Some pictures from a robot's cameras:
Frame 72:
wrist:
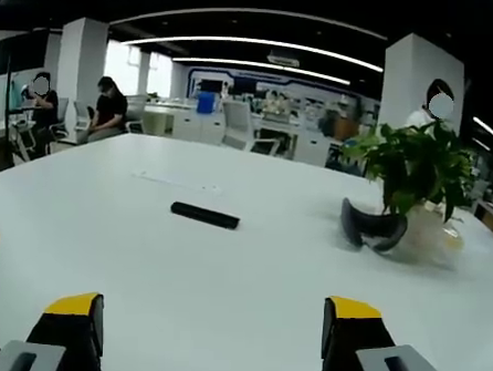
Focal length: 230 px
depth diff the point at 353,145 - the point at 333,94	-398 cm
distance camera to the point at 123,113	221 cm
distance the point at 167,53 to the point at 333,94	373 cm
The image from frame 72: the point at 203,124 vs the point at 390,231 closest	The point at 390,231
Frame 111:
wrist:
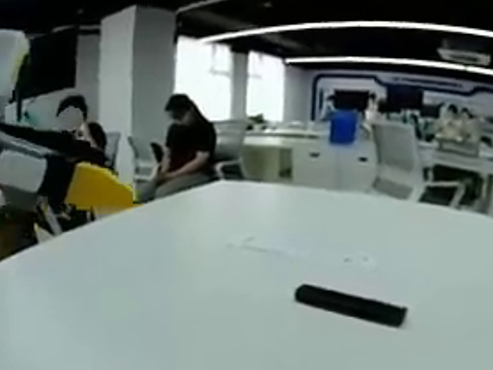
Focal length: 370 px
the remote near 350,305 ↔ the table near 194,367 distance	21 cm
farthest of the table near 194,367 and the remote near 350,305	The remote
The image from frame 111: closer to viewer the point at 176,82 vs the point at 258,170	The point at 258,170
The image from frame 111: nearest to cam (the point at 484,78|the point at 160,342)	The point at 160,342
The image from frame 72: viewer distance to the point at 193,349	20 cm
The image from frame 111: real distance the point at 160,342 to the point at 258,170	290 cm
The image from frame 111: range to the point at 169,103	253 cm
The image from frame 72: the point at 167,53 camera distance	435 cm
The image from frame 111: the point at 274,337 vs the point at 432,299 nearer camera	The point at 274,337
